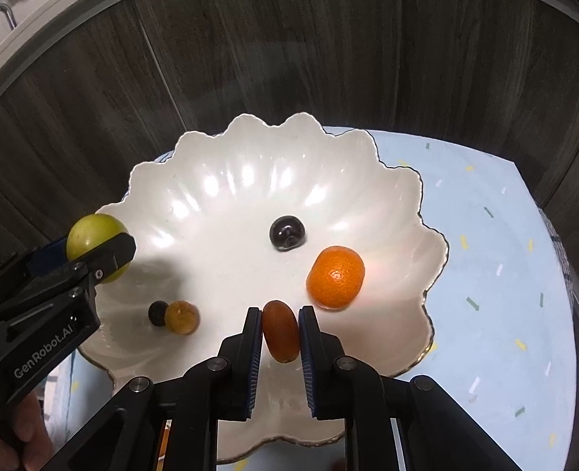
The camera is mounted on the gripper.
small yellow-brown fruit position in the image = x=182, y=316
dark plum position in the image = x=287, y=233
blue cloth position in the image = x=484, y=273
